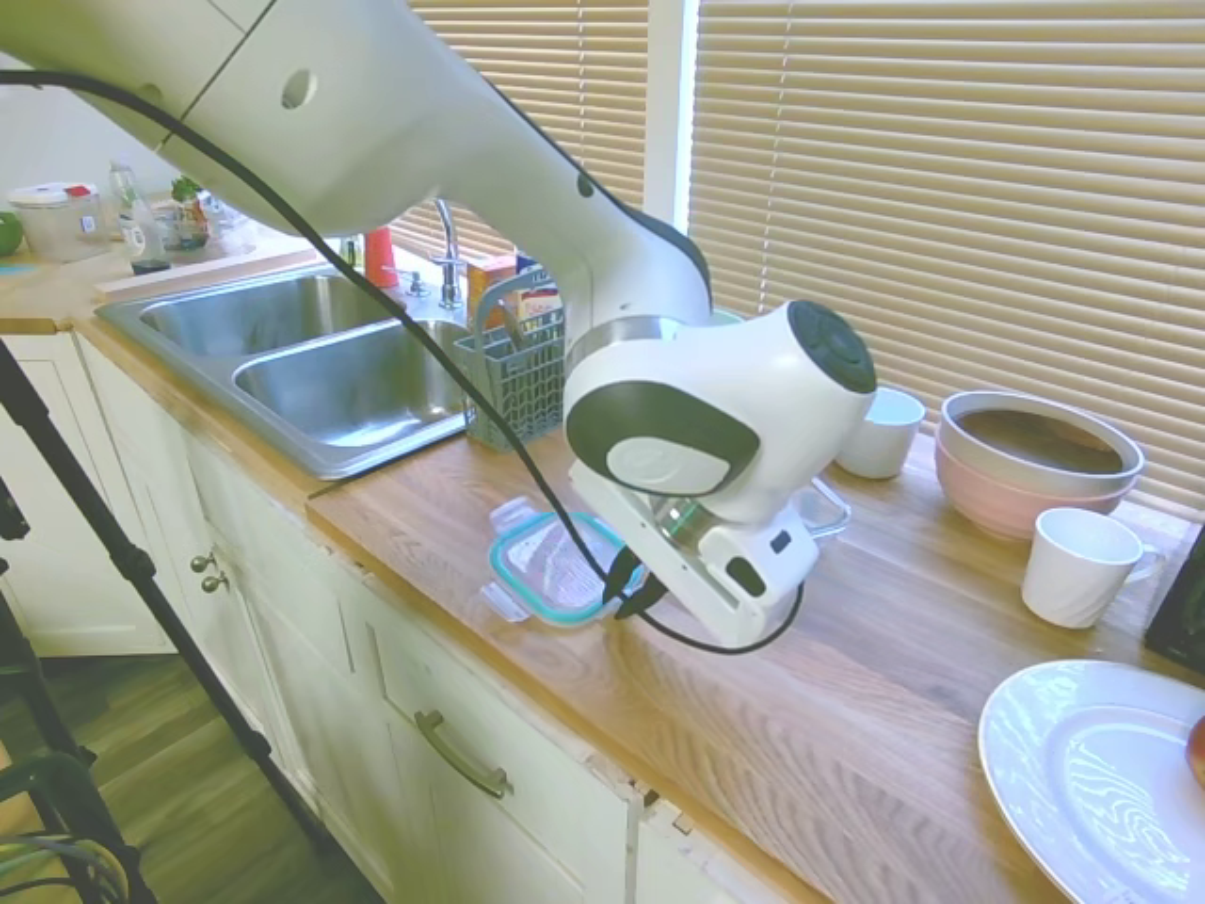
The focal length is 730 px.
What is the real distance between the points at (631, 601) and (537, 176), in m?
0.36
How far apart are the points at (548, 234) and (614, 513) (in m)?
0.23
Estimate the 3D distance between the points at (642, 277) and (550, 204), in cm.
6.8
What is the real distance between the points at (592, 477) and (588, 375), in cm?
18.9
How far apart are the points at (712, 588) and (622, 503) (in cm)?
9.3
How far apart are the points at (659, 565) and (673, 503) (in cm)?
9.2
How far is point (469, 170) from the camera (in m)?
0.38
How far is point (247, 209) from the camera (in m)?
0.29
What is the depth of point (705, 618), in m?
0.56
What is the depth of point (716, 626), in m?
0.55
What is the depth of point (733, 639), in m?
0.54
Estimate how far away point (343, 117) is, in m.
0.26
